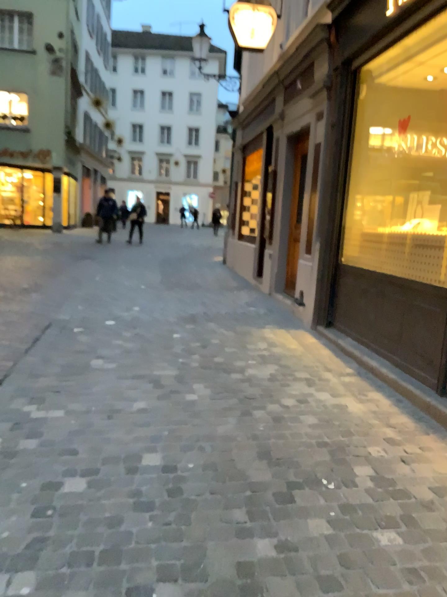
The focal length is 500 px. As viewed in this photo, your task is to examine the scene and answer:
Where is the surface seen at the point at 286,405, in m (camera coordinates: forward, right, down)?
(3.19, 0.41, 0.73)

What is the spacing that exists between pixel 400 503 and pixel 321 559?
22.2 inches

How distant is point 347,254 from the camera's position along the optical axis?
4844mm

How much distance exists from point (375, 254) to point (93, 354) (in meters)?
2.65

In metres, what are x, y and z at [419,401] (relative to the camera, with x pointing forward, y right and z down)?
(3.28, 1.29, 0.72)

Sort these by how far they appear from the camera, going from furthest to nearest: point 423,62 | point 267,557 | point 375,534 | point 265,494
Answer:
point 423,62 → point 265,494 → point 375,534 → point 267,557

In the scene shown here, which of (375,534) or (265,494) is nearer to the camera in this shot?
(375,534)

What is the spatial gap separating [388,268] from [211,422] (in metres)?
2.18

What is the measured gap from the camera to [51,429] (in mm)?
2768

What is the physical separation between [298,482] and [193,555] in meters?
0.68

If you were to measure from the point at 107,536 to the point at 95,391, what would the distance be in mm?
1511

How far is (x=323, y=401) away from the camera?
10.8ft

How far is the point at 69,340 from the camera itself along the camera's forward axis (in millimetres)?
4469

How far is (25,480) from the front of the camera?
7.38 feet

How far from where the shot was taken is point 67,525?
1.95 metres

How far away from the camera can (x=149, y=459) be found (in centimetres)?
247

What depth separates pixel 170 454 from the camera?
253 cm

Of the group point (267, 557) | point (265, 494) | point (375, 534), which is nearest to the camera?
point (267, 557)

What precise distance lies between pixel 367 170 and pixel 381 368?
182 centimetres

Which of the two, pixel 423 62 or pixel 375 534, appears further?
pixel 423 62

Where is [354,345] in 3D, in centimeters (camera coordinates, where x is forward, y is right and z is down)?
(453, 119, 48)

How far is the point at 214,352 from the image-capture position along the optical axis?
431 cm
